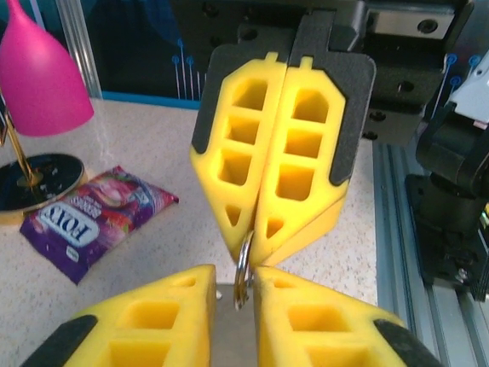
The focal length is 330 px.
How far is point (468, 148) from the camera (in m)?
0.322
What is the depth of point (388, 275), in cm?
35.8
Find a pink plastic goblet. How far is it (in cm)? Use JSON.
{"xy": [39, 77], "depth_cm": 32.0}
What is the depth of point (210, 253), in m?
0.391
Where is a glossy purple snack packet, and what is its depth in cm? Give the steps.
Position in the image: (99, 217)
Edge pixels: (44, 256), (140, 178)
Apparent size = √((140 − 44)² + (256 − 178)²) = 124 px
Physical size ≈ 15.2 cm
Depth = focal length × physical size ÷ apparent size = 330 × 15.2 ÷ 124 = 40.5 cm
